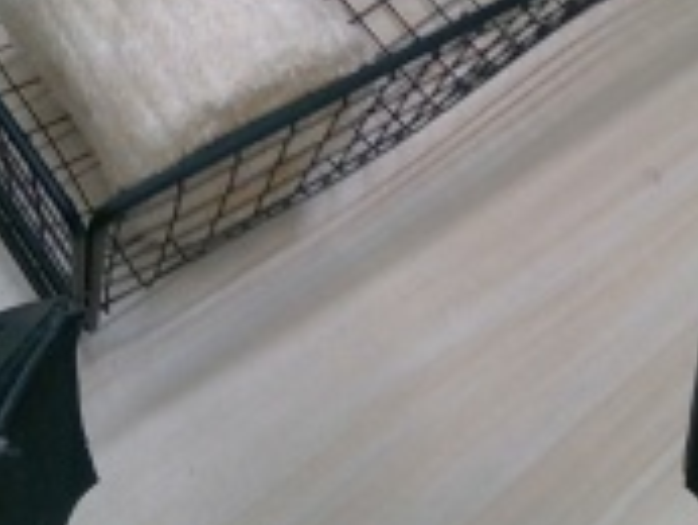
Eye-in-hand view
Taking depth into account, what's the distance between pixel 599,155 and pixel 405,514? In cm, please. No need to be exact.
13 cm

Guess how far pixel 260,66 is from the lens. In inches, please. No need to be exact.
7 in

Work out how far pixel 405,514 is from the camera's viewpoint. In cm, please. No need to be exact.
22 cm

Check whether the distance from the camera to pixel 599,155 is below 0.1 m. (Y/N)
N

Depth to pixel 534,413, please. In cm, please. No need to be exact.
25 cm

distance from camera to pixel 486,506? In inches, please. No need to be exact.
9 in

